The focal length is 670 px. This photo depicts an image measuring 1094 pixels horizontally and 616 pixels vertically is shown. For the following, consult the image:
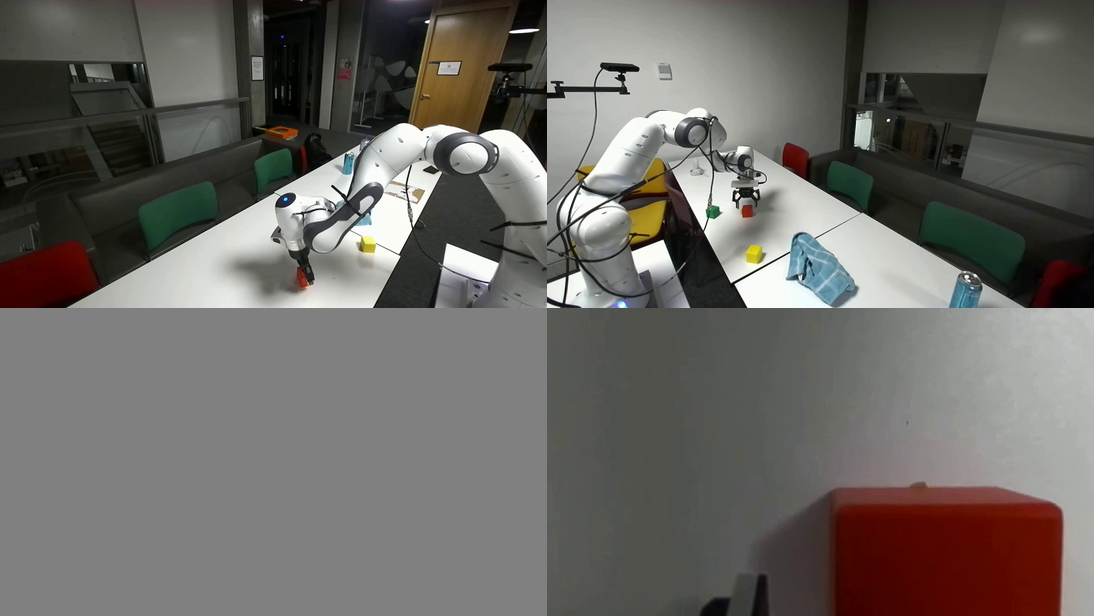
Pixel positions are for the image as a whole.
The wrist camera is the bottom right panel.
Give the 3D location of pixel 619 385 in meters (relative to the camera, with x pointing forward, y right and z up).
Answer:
(0.196, -0.058, 0.022)

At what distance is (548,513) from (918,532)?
113mm

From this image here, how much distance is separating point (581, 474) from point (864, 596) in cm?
9.8

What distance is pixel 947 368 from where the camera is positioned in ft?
0.646

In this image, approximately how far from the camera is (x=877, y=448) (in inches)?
7.75

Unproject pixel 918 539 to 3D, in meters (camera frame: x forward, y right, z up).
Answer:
(0.145, 0.021, -0.017)

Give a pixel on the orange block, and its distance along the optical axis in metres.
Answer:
(949, 604), 0.145 metres

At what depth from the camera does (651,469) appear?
196 mm

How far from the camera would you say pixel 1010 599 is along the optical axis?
0.476ft

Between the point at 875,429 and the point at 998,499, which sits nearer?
the point at 998,499

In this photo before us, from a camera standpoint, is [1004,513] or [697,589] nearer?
[1004,513]

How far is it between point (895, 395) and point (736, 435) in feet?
0.156

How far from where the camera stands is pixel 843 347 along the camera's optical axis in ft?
0.645

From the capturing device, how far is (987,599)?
0.476 ft

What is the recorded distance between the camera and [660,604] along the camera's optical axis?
0.197 metres

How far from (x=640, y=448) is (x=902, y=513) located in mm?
88

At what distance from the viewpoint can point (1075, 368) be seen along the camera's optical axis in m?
0.197
